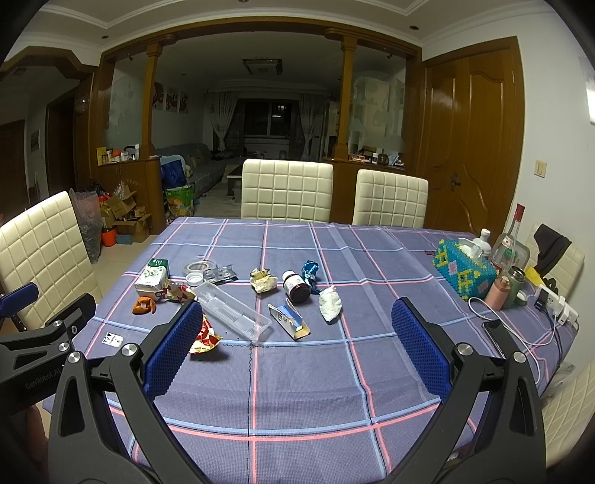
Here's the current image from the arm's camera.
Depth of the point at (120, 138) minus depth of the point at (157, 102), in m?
-0.99
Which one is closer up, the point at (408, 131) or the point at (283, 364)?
point at (283, 364)
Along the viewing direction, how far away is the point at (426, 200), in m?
1.00
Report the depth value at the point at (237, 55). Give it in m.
2.79
